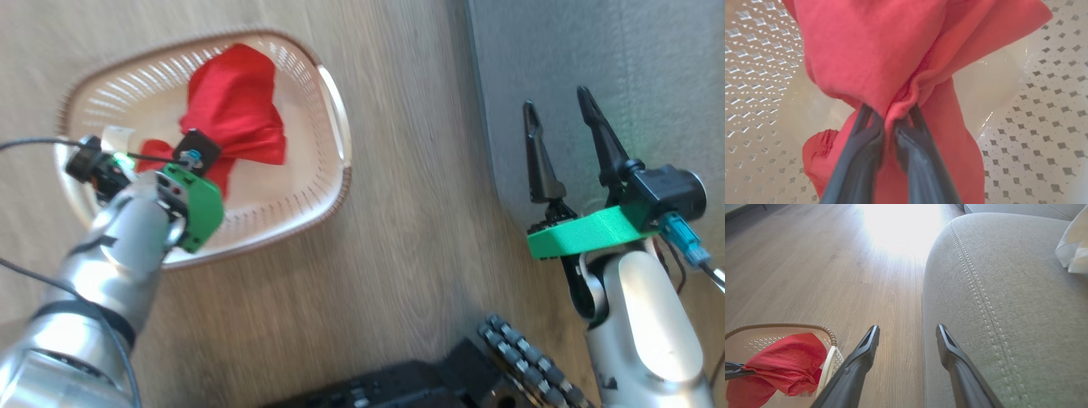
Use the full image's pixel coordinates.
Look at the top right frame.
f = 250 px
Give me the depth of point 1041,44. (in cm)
About 21.4 cm.
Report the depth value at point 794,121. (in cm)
Roughly 23.4 cm from the viewpoint.
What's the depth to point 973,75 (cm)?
Looks like 25.0 cm.
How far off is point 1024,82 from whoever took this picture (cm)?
Estimated at 23.9 cm.
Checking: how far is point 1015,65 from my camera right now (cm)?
Close to 24.5 cm.
